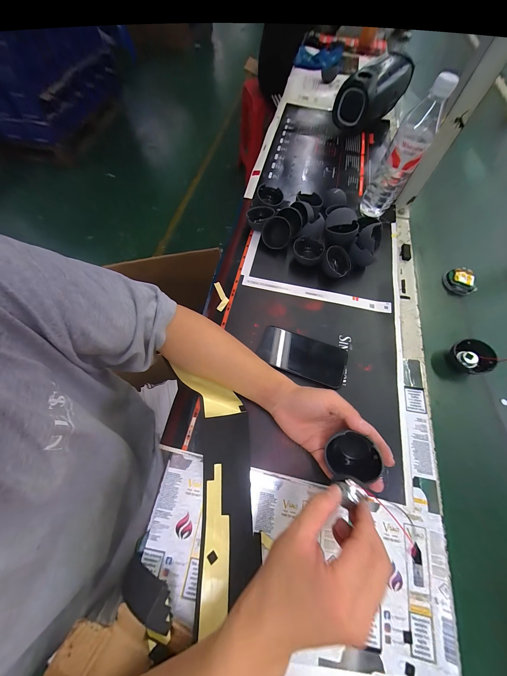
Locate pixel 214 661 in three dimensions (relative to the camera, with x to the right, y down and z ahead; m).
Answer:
(-0.031, 0.262, 0.187)

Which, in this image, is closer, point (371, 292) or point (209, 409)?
point (209, 409)

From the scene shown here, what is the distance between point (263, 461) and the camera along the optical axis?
13.08 inches

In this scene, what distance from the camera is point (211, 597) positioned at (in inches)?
10.55

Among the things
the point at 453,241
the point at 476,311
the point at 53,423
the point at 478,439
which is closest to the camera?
the point at 53,423

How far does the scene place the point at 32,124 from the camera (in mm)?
1503

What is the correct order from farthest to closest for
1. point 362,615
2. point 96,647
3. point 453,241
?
point 453,241
point 96,647
point 362,615

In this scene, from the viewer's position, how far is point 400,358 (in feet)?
1.312

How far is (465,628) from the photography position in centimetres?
43.6

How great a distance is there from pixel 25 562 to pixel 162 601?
146 millimetres

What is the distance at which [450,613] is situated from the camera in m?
0.267

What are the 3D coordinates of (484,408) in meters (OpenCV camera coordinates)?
(0.392, 0.119, 0.393)

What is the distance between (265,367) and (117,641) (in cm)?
34.0

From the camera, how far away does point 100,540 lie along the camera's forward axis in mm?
329

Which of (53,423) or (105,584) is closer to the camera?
(53,423)

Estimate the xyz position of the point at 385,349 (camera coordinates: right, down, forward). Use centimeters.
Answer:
(23.1, 2.0, 40.6)

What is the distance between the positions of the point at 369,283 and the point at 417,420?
264 millimetres

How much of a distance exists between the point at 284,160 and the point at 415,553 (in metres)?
0.857

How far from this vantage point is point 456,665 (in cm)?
25.0

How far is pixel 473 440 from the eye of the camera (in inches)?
16.13

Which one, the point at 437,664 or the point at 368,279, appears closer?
the point at 437,664

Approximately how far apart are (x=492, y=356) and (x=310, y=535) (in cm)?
41.4

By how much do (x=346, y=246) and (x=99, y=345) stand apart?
1.496 ft
